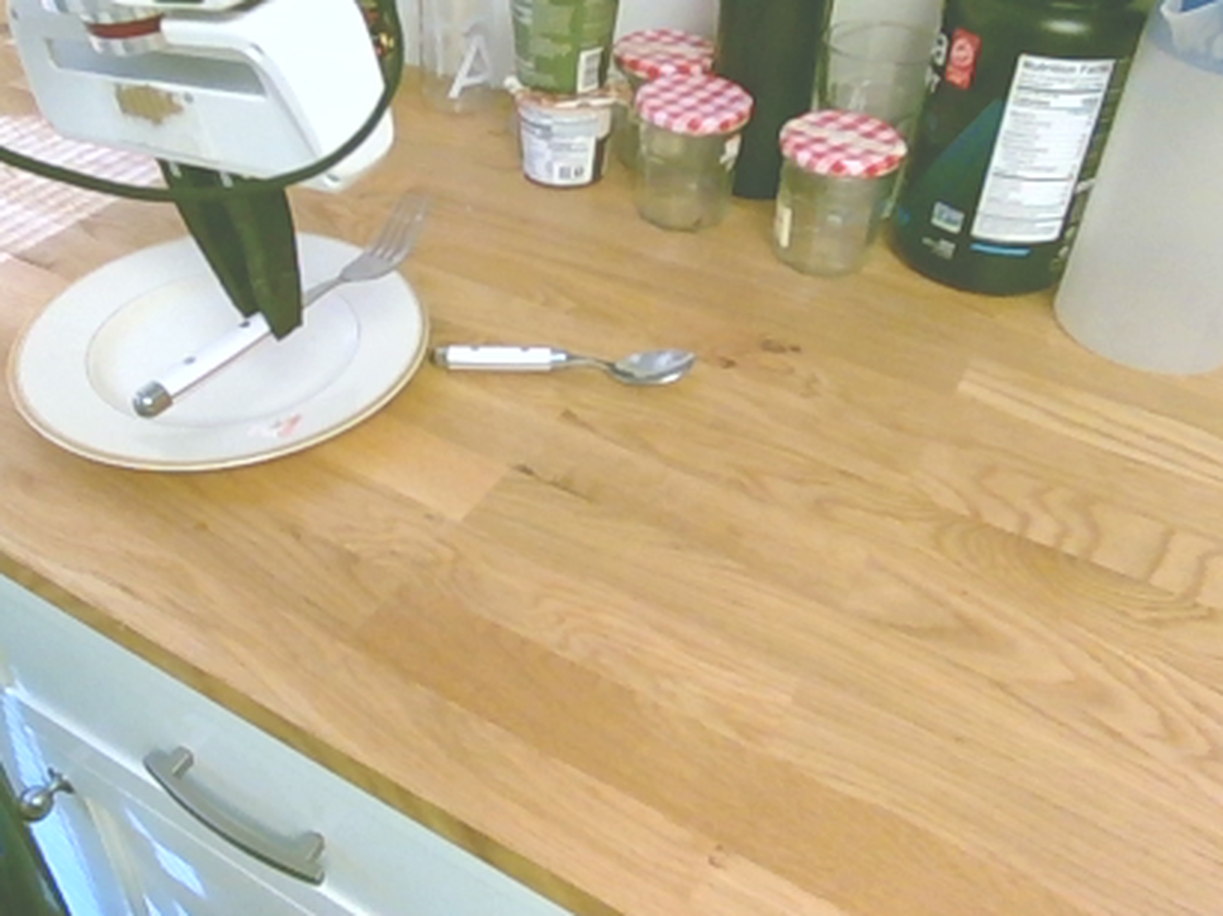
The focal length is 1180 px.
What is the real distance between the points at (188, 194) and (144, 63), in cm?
6.6
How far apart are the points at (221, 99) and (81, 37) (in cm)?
8.8
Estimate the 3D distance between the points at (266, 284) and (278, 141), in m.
0.097
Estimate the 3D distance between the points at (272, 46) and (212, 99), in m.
0.061
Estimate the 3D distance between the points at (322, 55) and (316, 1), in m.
0.020
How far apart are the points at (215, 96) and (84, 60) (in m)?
0.088
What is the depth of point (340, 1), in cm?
44.3
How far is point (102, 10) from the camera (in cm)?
46.2
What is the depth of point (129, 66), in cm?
50.1
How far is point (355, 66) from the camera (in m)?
0.450
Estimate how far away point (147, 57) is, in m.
0.490
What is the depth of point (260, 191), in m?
0.520
